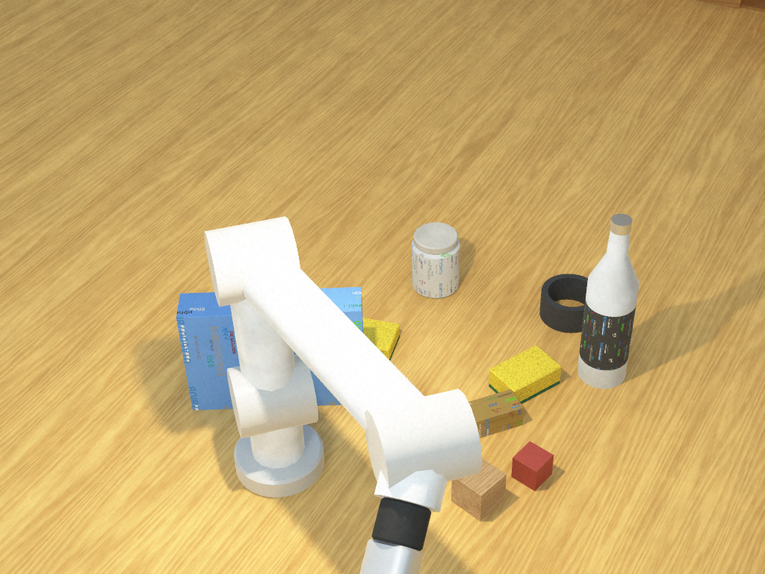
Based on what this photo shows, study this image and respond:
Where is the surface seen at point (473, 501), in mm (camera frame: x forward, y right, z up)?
(1614, 126, -299)

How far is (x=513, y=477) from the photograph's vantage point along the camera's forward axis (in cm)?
168.4

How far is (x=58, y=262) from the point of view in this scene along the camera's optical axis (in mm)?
2106

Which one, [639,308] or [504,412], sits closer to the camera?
[504,412]

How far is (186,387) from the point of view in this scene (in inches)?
72.75

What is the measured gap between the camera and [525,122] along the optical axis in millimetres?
2442

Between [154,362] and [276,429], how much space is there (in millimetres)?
377

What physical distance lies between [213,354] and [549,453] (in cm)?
51.6

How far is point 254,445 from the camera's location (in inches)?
65.21

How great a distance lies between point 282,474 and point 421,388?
0.956 feet

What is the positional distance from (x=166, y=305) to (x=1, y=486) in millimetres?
444

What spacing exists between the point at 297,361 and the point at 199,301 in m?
0.20

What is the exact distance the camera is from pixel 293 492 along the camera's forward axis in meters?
1.66

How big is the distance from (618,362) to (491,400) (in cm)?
21.0

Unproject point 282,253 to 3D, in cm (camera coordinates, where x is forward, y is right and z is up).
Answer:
(148.2, -12.8, 4.2)

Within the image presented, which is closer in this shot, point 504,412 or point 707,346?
point 504,412

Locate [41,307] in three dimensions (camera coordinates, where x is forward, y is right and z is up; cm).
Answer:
(200.9, -59.1, -3.6)

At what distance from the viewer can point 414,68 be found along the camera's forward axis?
2.63 meters

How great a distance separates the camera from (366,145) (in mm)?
2386

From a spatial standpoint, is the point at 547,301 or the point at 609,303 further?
the point at 547,301

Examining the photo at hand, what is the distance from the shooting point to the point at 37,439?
1768 mm
